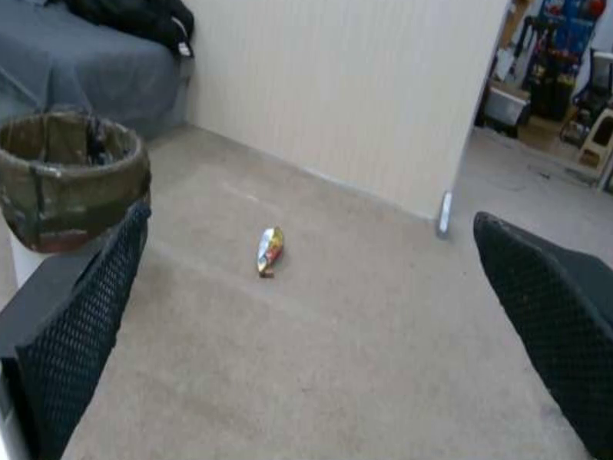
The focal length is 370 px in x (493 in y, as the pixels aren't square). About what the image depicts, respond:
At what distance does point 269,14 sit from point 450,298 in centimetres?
107.7

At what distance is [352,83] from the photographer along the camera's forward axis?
1549 mm

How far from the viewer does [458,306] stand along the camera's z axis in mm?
1131

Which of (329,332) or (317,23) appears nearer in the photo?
(329,332)

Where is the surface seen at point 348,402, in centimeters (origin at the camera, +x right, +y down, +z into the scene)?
(8.1, 25.1, 73.8)

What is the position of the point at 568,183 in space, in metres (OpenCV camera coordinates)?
(1.977, -0.261, 2.940)

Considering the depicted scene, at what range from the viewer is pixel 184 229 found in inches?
41.60

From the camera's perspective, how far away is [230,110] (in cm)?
169.2

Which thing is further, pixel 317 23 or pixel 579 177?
pixel 579 177

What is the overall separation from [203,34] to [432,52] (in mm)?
952

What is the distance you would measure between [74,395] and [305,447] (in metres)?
0.618

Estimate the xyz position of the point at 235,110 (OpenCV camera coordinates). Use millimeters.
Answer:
(-319, -400, 1686)

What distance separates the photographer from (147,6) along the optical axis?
1412mm

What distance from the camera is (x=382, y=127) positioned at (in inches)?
61.80

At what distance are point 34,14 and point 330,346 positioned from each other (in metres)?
1.318

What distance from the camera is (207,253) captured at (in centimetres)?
99.9

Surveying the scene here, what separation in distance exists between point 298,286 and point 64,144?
0.593 m

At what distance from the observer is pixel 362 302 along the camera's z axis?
1015mm

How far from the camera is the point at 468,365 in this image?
36.22 inches

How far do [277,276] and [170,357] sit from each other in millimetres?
361

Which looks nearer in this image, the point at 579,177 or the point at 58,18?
the point at 58,18

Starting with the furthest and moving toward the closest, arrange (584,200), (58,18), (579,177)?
(579,177), (584,200), (58,18)

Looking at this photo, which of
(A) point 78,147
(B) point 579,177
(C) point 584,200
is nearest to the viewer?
(A) point 78,147
